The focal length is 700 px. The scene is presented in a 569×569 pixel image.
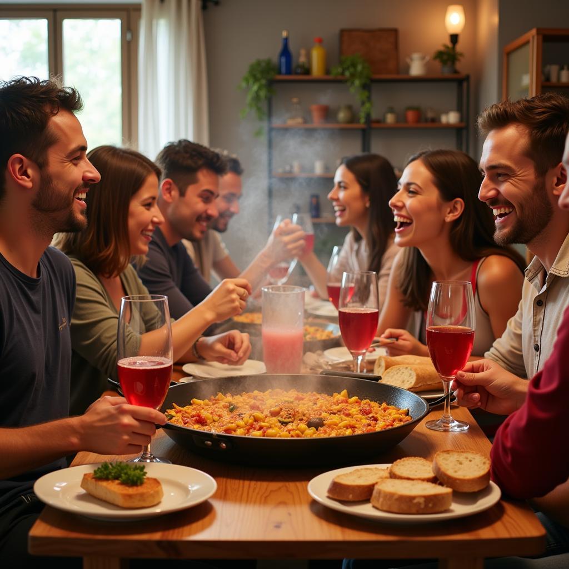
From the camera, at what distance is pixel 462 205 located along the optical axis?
8.34 feet

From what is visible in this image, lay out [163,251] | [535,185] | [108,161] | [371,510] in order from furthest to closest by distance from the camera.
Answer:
1. [163,251]
2. [108,161]
3. [535,185]
4. [371,510]

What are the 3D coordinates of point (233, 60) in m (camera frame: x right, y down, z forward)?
(-0.50, -2.16, 6.79)

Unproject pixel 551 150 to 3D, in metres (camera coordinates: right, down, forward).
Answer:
(0.71, -0.35, 1.86)

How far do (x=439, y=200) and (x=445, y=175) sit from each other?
93 millimetres

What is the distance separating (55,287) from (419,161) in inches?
57.7

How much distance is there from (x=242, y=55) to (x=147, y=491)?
632 cm

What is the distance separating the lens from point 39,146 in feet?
5.24

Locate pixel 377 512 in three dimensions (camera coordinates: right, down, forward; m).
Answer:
(0.13, 0.31, 0.96)

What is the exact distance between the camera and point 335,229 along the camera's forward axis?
22.5 ft

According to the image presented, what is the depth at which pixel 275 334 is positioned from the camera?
1813mm

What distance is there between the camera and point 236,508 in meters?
1.01

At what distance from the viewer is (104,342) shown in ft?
6.40

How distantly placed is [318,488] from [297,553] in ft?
0.42

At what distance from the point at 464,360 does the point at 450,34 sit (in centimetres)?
581

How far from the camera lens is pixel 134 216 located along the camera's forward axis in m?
2.33

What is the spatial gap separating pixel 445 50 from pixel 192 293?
4441mm

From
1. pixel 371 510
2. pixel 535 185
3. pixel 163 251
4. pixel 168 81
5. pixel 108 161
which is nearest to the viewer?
pixel 371 510

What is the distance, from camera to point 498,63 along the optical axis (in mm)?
6008

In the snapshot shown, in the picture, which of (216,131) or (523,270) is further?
(216,131)

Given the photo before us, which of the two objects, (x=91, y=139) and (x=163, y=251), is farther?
(x=91, y=139)

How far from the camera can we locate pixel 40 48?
6805 mm

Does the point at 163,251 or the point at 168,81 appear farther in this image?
the point at 168,81
